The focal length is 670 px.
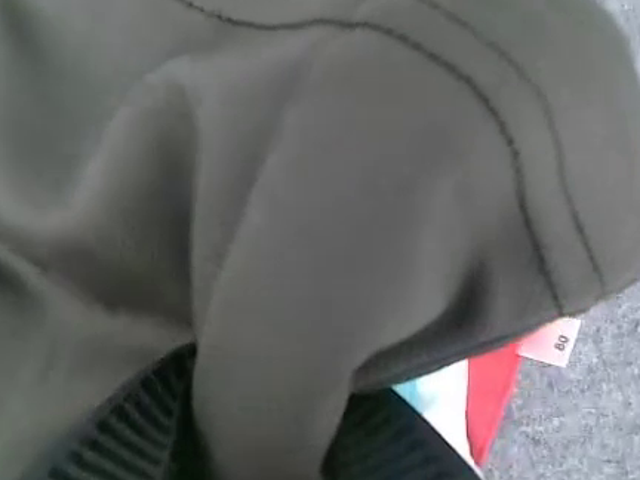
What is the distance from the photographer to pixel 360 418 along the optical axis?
0.344 feet

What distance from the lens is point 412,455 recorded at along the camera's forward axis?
0.315ft

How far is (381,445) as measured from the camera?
0.098 m

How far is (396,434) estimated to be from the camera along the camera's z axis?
10.0cm

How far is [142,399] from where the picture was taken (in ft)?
0.340

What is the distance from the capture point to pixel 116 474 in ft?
0.291

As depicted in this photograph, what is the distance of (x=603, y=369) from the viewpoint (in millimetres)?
274
